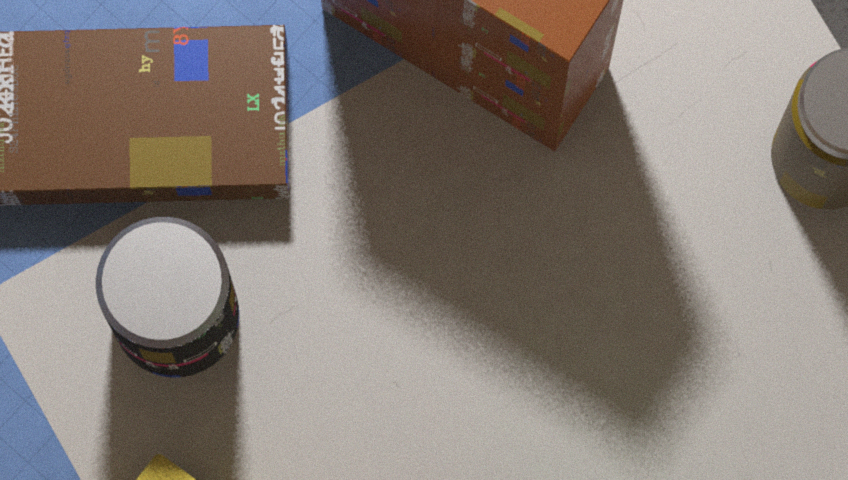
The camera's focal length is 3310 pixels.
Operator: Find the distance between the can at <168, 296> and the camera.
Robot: roughly 1.82 m
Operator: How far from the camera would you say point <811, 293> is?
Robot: roughly 1.93 m
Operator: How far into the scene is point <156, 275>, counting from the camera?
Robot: roughly 1.82 m
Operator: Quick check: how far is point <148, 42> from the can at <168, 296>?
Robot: roughly 0.18 m
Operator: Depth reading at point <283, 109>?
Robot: roughly 1.92 m
